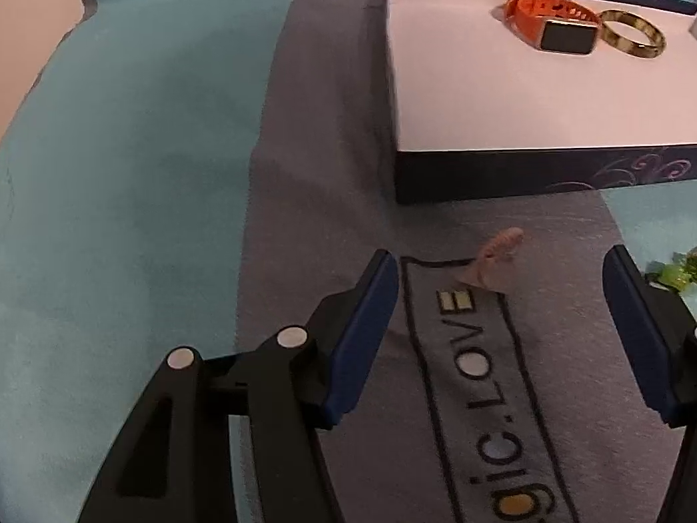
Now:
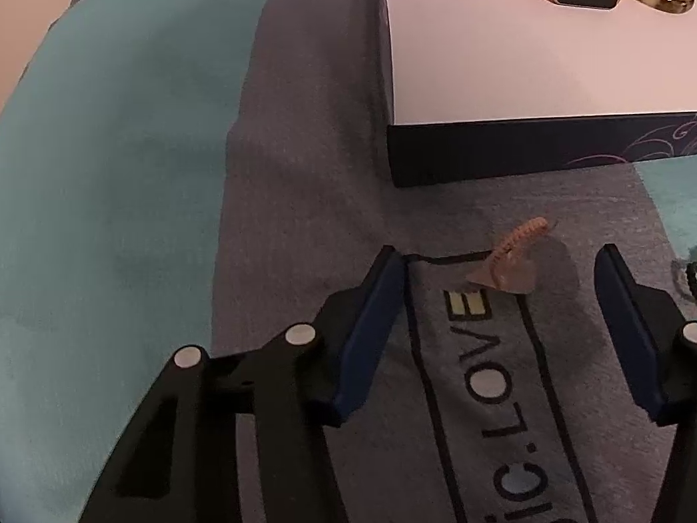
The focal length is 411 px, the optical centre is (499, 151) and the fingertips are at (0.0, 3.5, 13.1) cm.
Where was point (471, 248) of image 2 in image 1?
[460, 255]
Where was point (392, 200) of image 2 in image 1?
[395, 215]
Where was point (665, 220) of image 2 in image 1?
[626, 238]
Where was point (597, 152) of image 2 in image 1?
[569, 180]
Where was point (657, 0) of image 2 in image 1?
[630, 46]
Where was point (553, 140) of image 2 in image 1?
[532, 169]
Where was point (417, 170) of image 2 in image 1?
[417, 190]
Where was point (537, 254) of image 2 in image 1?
[515, 261]
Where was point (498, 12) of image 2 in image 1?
[487, 57]
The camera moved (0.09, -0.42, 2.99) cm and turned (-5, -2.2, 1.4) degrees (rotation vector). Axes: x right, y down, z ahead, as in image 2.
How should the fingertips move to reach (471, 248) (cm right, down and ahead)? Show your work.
Match in image 1: (460, 255)
Lens distortion: small
With the camera's turn undone = (460, 255) rotated by (5, 2.2, -1.4) degrees = (479, 218)
Parallax in y = 218 − 248 = -30 px
Pixels from centre = 218 − 151 = 67 px
Depth = (focal length × move down − pixels from centre × move ahead) / parallax = (411 × (-0.42) − 67 × 2.99) / (-30) = (-172.62 − 200.33) / (-30) = -372.95 / (-30) = 12.4 cm
Right of the camera = (x − centre x) × depth / focal length = (471 − 499) × 12.4 / 411 = -0.8 cm
Down from the camera = (y − centre y) × depth / focal length = (248 − 151) × 12.4 / 411 = 2.9 cm
Offset = (right, down, depth) − fingertips = (-0.8, 2.9, 12.4) − (0.0, 3.5, 13.1) = (-0.8, -0.6, -0.7) cm
Between the fingers? yes
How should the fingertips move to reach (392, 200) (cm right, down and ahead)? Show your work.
Match in image 1: (395, 215)
Lens distortion: small
With the camera's turn undone = (395, 215) rotated by (5, 2.2, -1.4) degrees = (414, 181)
Parallax in x = 414 − 392 = 22 px
Pixels from centre = 414 − 499 = -85 px
Depth = (focal length × move right − pixels from centre × move ahead) / parallax = (411 × 0.09 − (-85) × 2.99) / 22 = (36.99 − (-254.15)) / 22 = 291.14 / 22 = 13.2 cm
Right of the camera = (x − centre x) × depth / focal length = (392 − 499) × 13.2 / 411 = -3.4 cm
Down from the camera = (y − centre y) × depth / focal length = (200 − 151) × 13.2 / 411 = 1.6 cm
Offset = (right, down, depth) − fingertips = (-3.4, 1.6, 13.2) − (0.0, 3.5, 13.1) = (-3.4, -1.9, 0.1) cm
Between the fingers? maybe
